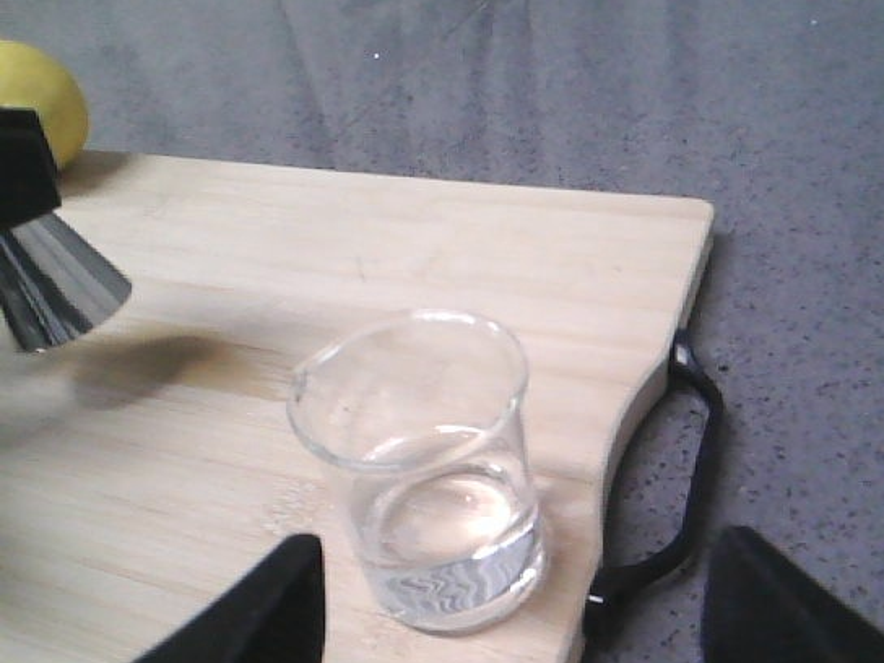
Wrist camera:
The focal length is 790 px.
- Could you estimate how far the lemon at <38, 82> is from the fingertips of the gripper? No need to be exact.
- 14 in
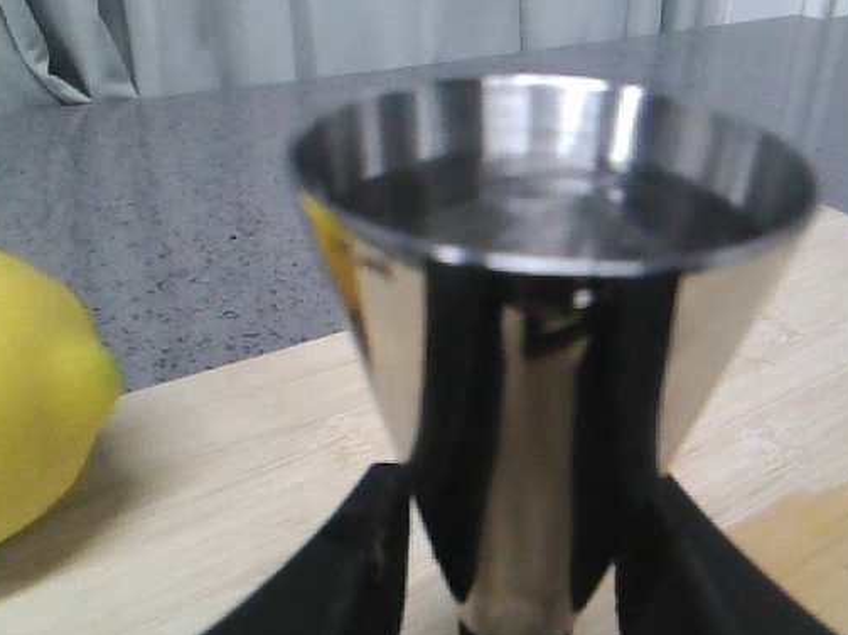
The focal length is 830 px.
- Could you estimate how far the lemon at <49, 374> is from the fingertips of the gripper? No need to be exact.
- 4 in
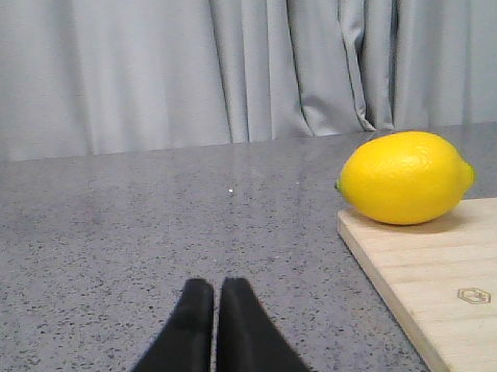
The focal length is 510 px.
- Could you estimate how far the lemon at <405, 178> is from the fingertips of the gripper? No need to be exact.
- 10 in
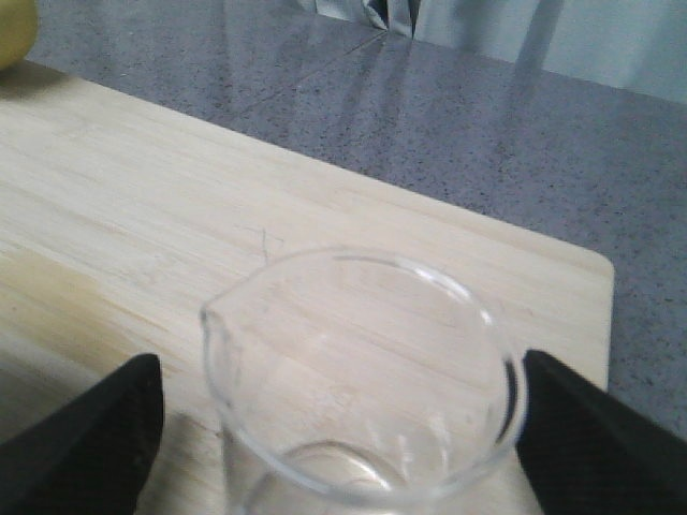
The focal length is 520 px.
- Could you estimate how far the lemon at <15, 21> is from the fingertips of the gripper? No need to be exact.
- 10 in
